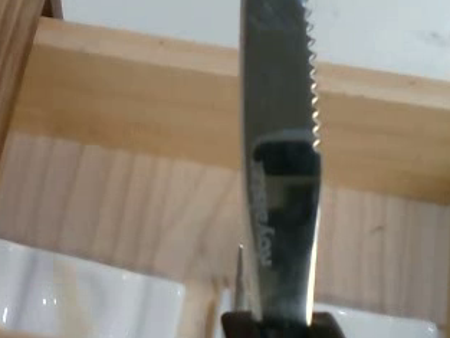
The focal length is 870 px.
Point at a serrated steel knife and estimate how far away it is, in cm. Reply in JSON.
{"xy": [276, 59], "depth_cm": 16.2}
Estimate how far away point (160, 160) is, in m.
0.472
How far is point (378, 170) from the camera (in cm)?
44.2
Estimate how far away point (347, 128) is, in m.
0.415
